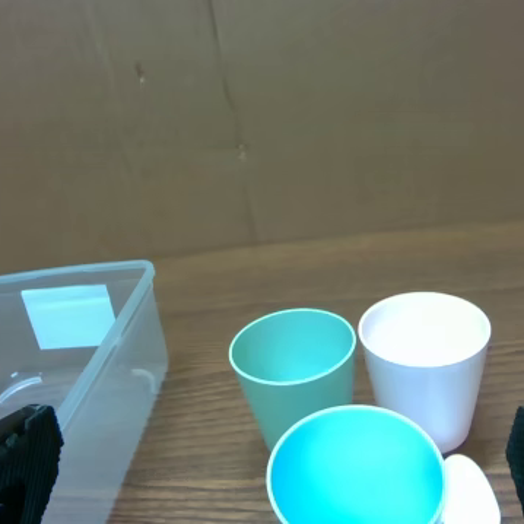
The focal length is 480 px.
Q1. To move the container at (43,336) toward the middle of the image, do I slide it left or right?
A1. right

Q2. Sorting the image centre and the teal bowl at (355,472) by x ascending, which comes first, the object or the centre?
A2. the centre

